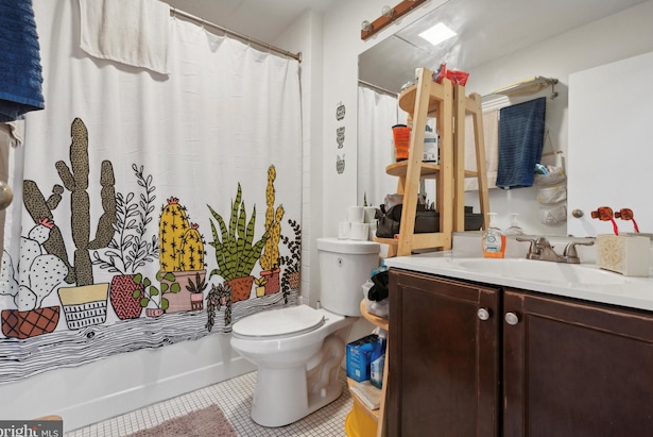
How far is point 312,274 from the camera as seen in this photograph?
2059mm

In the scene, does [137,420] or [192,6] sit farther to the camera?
[192,6]

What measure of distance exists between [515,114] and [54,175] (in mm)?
1986

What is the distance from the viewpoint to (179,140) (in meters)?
1.65

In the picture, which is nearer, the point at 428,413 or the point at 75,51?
the point at 428,413

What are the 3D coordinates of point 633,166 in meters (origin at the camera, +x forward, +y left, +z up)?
(0.89, -0.94, 0.16)

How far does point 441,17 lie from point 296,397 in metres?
1.95

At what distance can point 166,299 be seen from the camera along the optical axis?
160 cm

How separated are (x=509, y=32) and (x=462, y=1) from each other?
288 millimetres

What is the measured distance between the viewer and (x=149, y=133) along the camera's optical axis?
1.55 metres

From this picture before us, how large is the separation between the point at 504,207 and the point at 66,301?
1962 millimetres

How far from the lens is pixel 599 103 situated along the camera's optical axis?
0.96 meters

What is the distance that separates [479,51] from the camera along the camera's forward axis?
1.26m

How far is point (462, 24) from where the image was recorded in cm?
132

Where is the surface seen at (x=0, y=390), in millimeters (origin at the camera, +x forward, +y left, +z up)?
(1244, 1361, -719)

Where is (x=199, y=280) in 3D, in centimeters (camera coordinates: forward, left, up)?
(170, 73, -35)

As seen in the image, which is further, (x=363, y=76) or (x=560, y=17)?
(x=363, y=76)

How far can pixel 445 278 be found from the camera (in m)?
0.84

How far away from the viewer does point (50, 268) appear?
132cm

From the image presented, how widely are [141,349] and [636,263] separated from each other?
2012 mm

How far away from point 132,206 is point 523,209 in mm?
1807

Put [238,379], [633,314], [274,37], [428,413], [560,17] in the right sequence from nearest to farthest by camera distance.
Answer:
[633,314] < [428,413] < [560,17] < [238,379] < [274,37]

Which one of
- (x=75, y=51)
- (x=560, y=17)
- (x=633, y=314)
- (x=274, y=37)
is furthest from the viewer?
(x=274, y=37)
